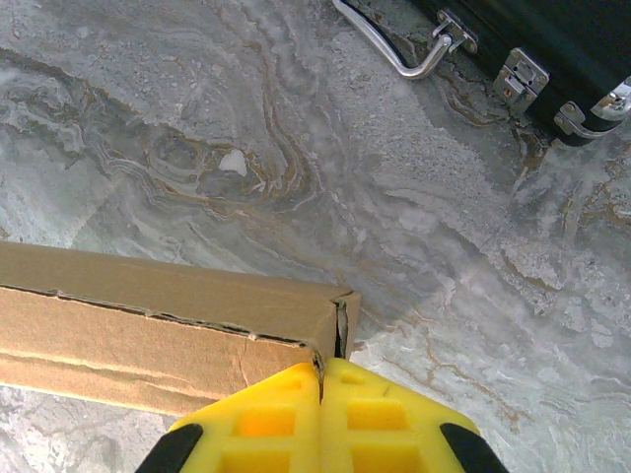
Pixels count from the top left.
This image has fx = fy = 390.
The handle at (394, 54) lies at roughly 260 millimeters from the camera.
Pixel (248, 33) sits 290 millimeters from the camera.
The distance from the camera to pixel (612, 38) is 185 millimeters.
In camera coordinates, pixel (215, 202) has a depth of 271 millimeters.
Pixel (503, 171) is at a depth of 247 millimeters.
